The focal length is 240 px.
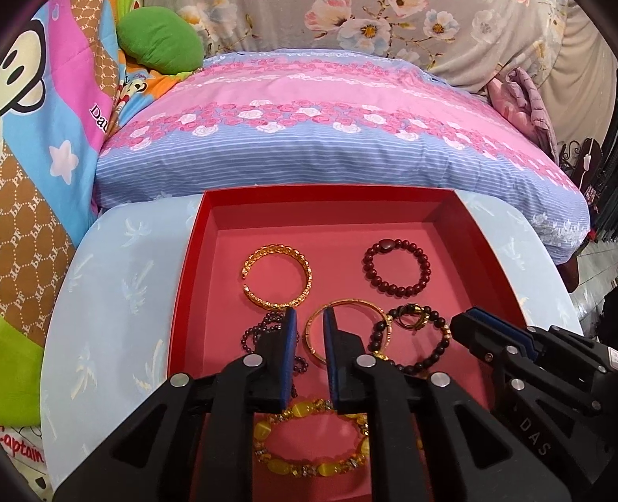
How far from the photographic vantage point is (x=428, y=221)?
0.796ft

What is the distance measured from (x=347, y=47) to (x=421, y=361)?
1.082 m

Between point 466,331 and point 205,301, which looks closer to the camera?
point 466,331

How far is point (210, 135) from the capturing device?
0.273 m

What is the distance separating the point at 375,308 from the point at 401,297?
0.031 meters

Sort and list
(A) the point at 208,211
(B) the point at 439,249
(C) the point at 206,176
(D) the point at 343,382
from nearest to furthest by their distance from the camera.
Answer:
(D) the point at 343,382 < (A) the point at 208,211 < (B) the point at 439,249 < (C) the point at 206,176

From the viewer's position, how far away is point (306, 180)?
1.009 ft

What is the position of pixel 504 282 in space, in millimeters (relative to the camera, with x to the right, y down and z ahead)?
(158, 25, 148)

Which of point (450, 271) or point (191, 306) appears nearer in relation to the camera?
point (191, 306)

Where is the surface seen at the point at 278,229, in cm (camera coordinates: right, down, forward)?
(-2.9, -2.0, 22.4)

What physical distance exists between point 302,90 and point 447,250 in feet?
1.302

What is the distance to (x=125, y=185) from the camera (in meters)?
0.266

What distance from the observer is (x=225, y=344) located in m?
0.158

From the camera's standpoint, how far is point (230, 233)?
21.9 centimetres

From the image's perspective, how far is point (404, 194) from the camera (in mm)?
211

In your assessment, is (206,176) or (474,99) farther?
(474,99)

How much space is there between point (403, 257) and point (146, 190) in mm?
336

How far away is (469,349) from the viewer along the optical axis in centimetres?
10.7

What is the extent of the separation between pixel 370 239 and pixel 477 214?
17.7 cm

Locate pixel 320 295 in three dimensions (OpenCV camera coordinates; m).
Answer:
(0.009, 0.035, 0.188)

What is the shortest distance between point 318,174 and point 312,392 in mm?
252

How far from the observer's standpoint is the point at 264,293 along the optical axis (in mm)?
186

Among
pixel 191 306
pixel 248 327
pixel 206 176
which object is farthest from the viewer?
pixel 206 176
